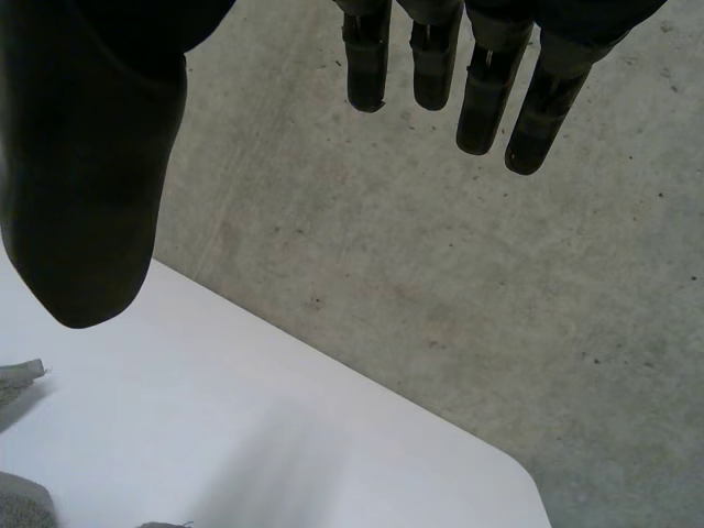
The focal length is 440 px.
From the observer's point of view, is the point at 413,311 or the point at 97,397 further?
the point at 413,311

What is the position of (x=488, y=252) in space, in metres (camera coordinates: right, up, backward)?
(0.214, 0.012, -0.659)

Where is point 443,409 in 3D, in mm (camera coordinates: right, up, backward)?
(160, -250, -722)

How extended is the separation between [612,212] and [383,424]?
448mm

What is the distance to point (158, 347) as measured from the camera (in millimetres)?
567

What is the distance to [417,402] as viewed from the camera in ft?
2.384

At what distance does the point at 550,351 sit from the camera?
0.670 metres

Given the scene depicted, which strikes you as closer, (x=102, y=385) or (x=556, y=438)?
(x=102, y=385)

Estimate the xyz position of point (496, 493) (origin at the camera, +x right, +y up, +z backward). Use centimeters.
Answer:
(20.7, -32.4, -59.8)

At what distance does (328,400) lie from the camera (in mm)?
640

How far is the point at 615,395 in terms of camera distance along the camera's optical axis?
0.663 meters

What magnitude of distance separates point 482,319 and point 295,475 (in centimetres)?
36.7

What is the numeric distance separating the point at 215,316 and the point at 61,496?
0.350m

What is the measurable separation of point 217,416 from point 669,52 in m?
0.731

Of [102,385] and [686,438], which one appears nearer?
[102,385]

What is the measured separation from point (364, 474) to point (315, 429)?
0.085m

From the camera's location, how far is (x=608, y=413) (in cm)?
67.1

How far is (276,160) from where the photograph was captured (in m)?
0.689

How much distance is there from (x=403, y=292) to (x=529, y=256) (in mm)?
198

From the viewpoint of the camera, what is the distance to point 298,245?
27.96 inches

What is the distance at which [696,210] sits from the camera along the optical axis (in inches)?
23.20
